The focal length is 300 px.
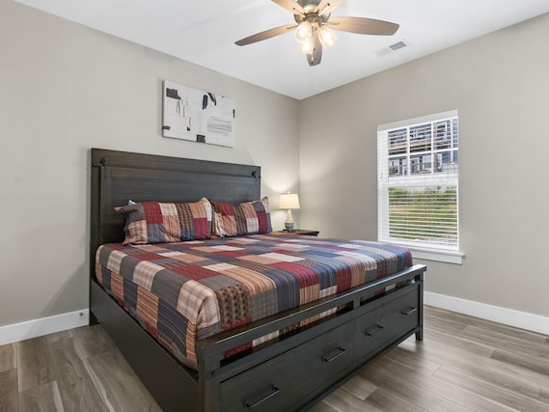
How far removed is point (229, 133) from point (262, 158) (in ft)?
2.20

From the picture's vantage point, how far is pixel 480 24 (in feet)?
8.96

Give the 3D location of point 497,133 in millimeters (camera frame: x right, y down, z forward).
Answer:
(2094, -681, 2825)

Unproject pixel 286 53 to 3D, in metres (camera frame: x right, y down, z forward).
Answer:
(0.13, -1.67, 3.26)

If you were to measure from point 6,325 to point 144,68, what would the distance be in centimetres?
259

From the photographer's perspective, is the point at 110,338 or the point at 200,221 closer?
the point at 110,338

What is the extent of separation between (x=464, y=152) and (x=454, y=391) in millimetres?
2242

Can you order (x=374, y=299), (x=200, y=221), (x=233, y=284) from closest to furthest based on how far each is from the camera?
(x=233, y=284), (x=374, y=299), (x=200, y=221)

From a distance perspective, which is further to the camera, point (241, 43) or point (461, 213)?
point (461, 213)

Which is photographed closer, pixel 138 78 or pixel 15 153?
pixel 15 153

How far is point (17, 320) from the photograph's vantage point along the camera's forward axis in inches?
92.5

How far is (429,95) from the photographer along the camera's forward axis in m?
3.28

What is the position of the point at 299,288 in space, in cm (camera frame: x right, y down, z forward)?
(13, 41, 150)

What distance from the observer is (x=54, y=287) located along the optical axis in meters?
2.52

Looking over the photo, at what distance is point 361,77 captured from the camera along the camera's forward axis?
3.85m

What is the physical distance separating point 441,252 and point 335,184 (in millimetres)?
1590

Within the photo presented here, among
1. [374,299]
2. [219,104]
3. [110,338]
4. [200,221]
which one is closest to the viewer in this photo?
[374,299]

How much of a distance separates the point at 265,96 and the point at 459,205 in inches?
110

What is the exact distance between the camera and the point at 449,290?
10.2ft

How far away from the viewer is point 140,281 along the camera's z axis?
165 centimetres

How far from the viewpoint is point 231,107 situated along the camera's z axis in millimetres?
3750

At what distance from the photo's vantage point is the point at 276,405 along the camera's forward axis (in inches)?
51.7

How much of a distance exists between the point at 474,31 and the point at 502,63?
0.40m
